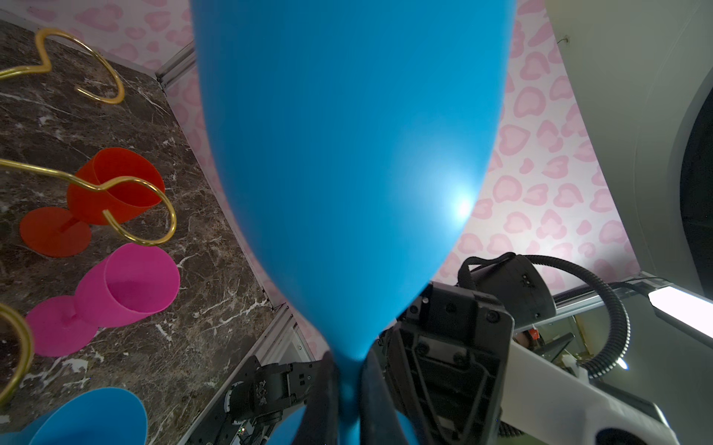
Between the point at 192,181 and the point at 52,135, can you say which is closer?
the point at 52,135

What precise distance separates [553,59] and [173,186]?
94.7 cm

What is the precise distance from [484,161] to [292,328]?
0.83 meters

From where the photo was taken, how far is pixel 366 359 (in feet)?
0.28

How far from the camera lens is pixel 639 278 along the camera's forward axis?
640 millimetres

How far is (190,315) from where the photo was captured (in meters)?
0.51

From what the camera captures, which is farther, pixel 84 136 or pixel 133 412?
pixel 84 136

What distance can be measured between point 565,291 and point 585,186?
268 mm

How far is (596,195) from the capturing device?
2.091ft

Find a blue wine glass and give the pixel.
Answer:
[347, 154]

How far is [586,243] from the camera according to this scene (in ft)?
2.17

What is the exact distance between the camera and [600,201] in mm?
639

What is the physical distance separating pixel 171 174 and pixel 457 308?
0.68 meters

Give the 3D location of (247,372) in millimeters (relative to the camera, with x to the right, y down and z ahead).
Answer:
(-225, 316, 563)

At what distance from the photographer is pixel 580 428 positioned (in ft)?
0.45

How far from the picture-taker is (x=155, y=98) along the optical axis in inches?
25.44

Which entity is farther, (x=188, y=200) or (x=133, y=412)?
(x=188, y=200)

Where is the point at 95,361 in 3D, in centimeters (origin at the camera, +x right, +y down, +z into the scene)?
(-35.8, 18.6, 35.5)
